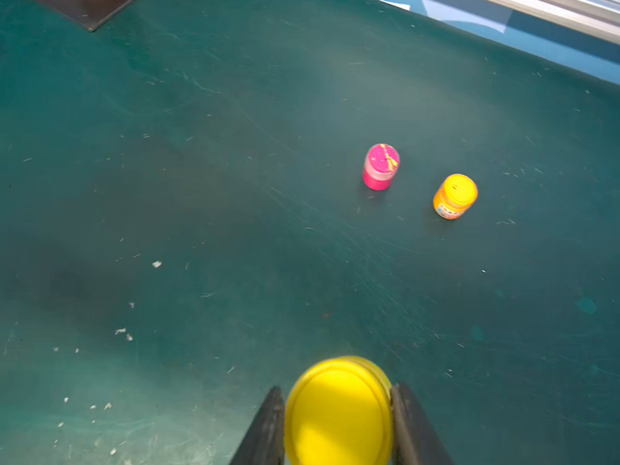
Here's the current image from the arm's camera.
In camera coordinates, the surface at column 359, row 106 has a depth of 15.5in.
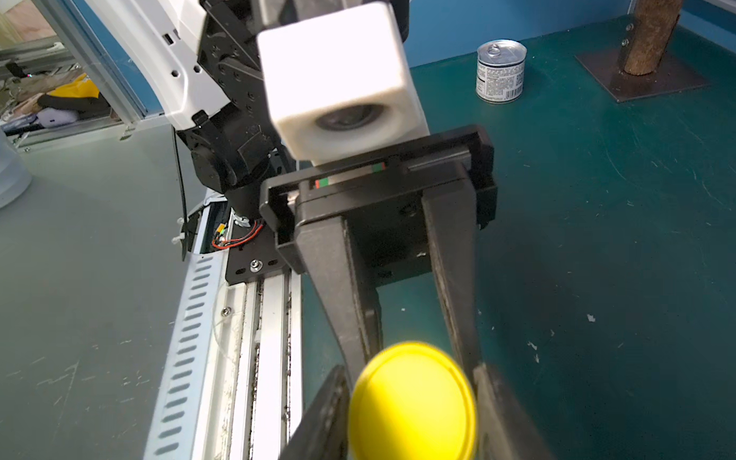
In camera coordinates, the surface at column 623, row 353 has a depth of 11.6in.
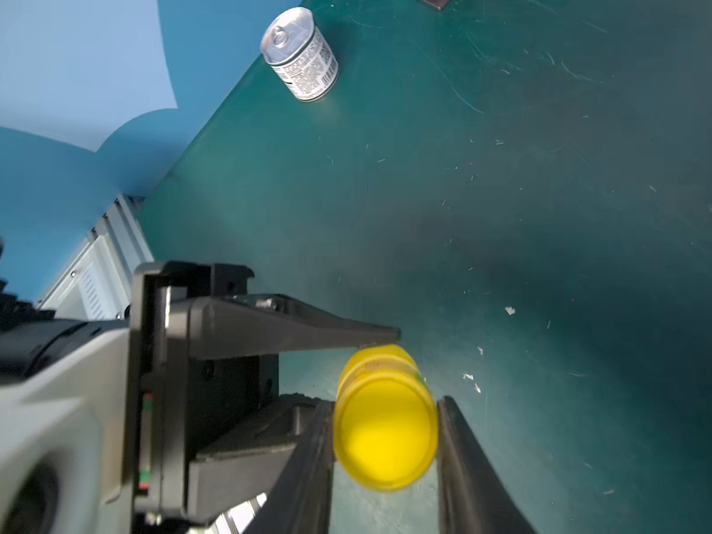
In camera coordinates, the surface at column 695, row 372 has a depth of 7.1in.
